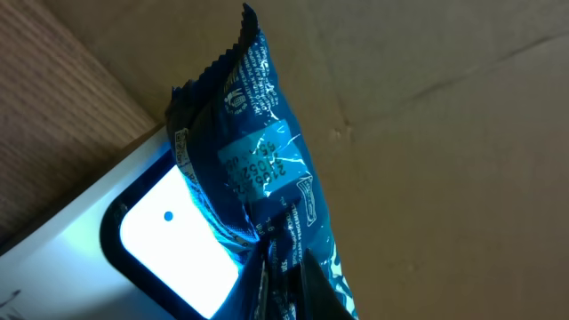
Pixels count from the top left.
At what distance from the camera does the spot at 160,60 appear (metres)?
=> Depth: 0.200 m.
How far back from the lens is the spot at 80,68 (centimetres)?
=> Looks like 18.2 cm.
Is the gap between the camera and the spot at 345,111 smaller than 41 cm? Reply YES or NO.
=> YES
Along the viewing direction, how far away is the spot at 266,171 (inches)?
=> The camera is 3.4 in from the spot at 266,171.
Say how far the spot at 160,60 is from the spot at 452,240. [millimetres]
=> Around 303 mm.
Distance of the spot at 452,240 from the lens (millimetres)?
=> Roughly 280 mm from the viewpoint.
